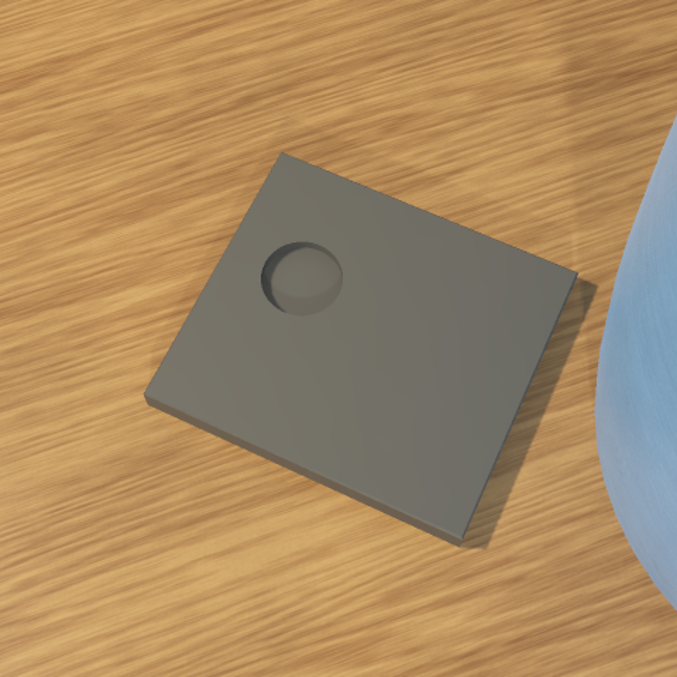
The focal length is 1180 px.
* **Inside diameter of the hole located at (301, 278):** 2.1 cm
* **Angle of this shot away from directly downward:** 23 degrees
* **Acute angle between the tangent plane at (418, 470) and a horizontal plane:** 0 degrees
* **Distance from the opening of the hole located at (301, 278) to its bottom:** 0.3 cm
